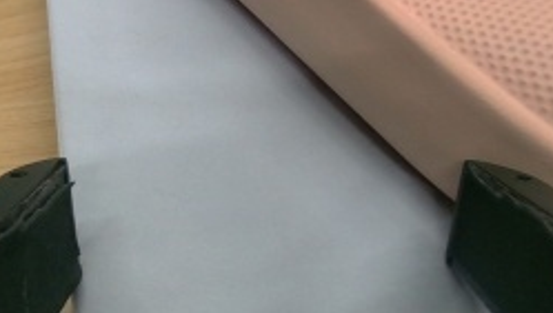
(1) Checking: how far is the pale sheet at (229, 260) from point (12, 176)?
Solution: 4.9 cm
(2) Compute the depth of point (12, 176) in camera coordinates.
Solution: 8.5 cm
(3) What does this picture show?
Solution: It shows a close view of a pale grey-blue surface with part of a pink object on it, seen between two dark gripper fingers.
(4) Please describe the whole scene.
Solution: A smooth, pale grey-blue sheet or mat fills most of the view, with a strip of light wood-coloured surface along the left. A pink object with a smooth side and a dotted, textured top reaches in from the upper right. Two dark gripper fingers show at the lower left and right edges.
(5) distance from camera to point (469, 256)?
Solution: 9.2 cm
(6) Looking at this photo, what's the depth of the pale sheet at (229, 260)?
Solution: 10.8 cm
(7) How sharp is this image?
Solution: Soft and slightly blurry
